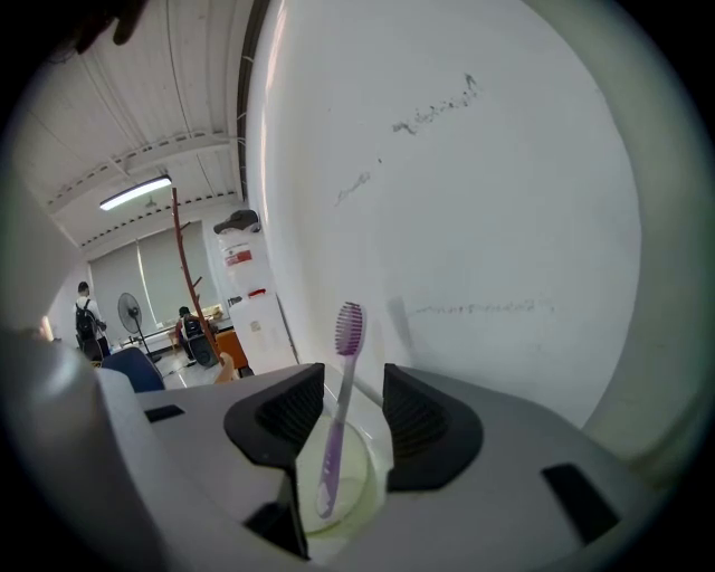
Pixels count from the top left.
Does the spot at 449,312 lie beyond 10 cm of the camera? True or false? false
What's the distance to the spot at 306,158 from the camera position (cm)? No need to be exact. The spot at 306,158 sits about 16 cm away.
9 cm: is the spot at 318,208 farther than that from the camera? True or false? true
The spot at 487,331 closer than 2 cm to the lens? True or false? false
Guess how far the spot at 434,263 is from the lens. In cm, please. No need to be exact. Its depth is about 7 cm.
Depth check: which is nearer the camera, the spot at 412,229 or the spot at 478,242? It looks like the spot at 478,242 is nearer.
